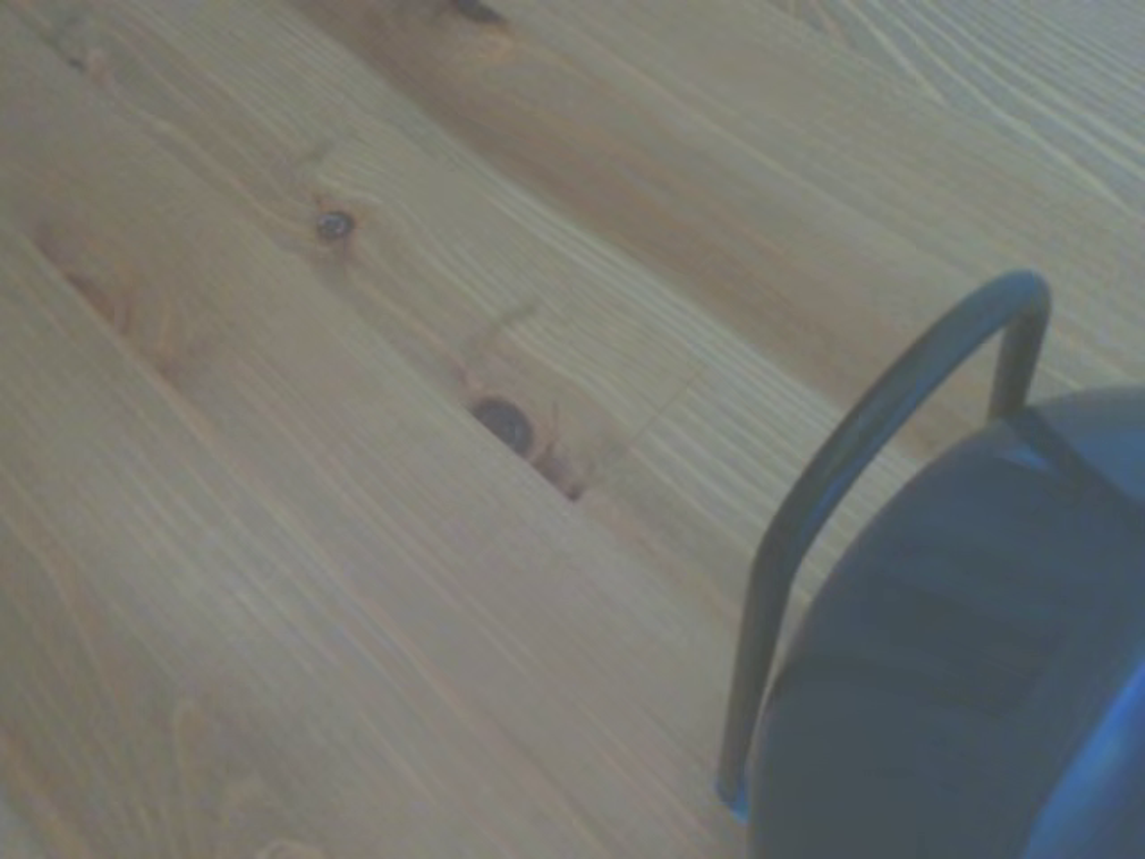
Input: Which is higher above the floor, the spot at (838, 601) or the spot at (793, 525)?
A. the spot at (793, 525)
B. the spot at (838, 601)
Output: A.
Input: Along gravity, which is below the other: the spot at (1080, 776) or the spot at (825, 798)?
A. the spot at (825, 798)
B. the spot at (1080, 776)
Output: A.
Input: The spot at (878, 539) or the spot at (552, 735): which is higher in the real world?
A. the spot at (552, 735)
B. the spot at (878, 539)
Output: B.
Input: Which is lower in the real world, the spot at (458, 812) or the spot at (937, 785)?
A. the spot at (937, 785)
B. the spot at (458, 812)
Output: B.
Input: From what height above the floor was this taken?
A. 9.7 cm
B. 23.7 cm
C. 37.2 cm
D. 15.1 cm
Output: B.
